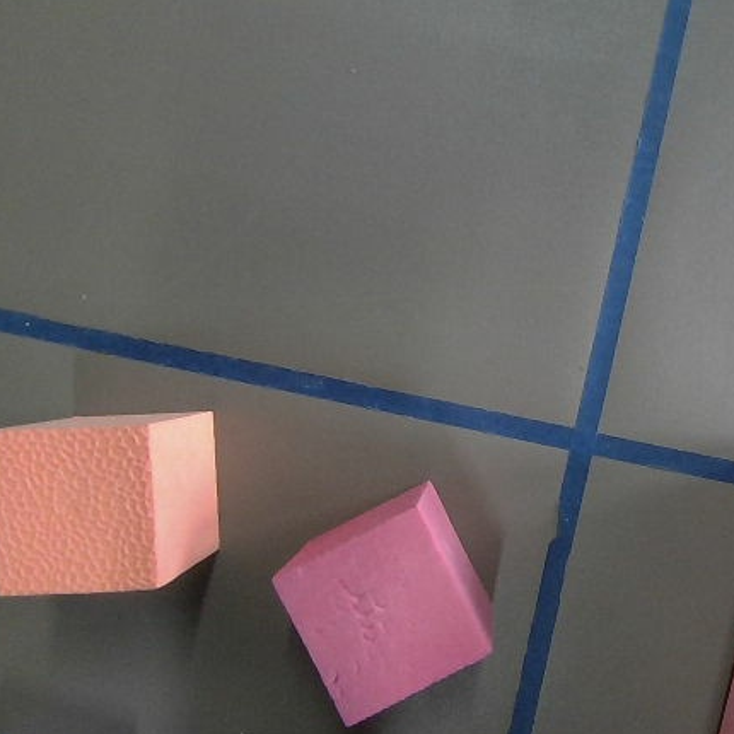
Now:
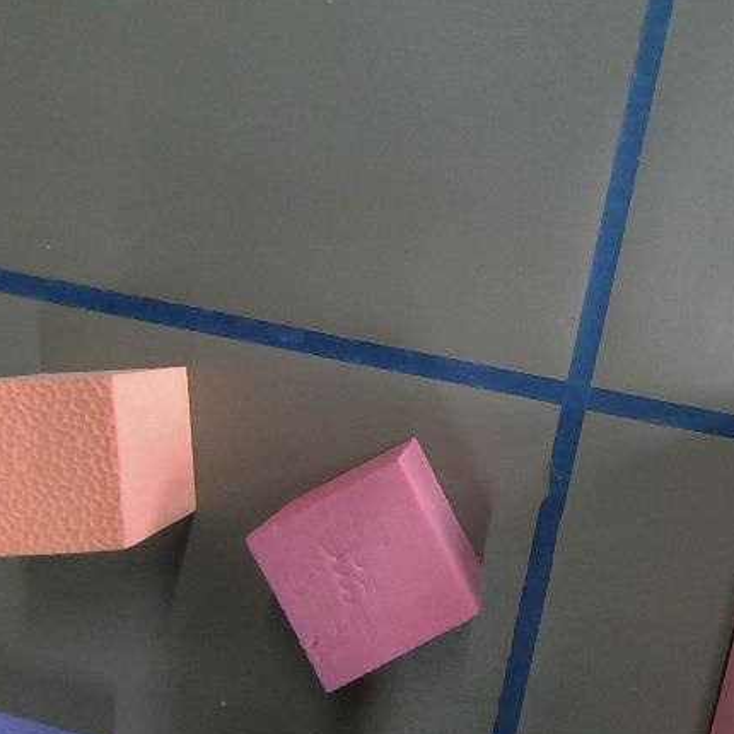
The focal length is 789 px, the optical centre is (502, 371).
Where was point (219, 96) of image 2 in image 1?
[248, 157]
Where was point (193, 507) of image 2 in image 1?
[217, 546]
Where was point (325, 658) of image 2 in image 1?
[345, 693]
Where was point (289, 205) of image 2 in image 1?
[313, 260]
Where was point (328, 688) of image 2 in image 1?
[348, 723]
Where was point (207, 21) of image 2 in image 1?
[238, 87]
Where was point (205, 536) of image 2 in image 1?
[228, 573]
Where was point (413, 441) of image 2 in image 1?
[429, 484]
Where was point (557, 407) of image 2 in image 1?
[565, 452]
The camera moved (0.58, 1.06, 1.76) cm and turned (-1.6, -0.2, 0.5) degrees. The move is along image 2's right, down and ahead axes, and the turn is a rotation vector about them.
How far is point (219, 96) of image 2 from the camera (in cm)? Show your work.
Match in image 1: (248, 157)
Lens distortion: small
With the camera's turn undone = (248, 157) rotated by (1.6, 0.2, -0.5) degrees = (247, 136)
Shift in y = 136 - 96 = 40 px
Pixels from centre = 136 - 371 = -235 px
Depth = (focal length · move down - pixels from centre · move ahead) / shift = (789 · 1.06 - (-235) · 1.76) / 40 = (836.34 - (-413.6)) / 40 = 1249.94 / 40 = 31.2 cm
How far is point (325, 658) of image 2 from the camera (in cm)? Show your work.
Match in image 1: (345, 693)
Lens distortion: small
With the camera's turn undone = (345, 693) rotated by (1.6, 0.2, -0.5) degrees = (352, 669)
Shift in x = 352 - 325 = 27 px
Pixels from centre = 352 - 502 = -150 px
Depth = (focal length · move right - pixels from centre · move ahead) / shift = (789 · 0.58 - (-150) · 1.76) / 27 = (457.62 - (-264)) / 27 = 721.62 / 27 = 26.7 cm
